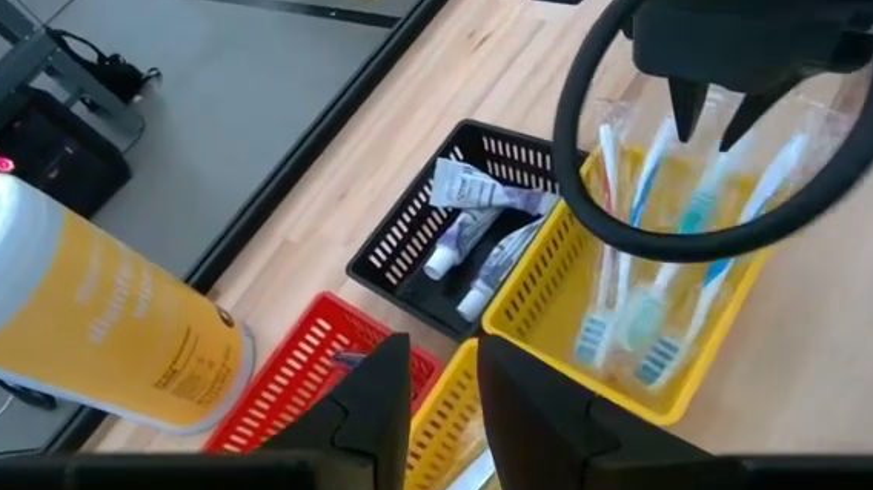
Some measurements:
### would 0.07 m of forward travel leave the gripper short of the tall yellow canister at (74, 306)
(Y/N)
Y

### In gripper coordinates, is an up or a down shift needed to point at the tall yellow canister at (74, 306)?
down

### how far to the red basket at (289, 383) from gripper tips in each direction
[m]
left by 0.091 m, then down by 0.141 m, then forward by 0.213 m

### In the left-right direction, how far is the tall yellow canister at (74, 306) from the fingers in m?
left by 0.197 m

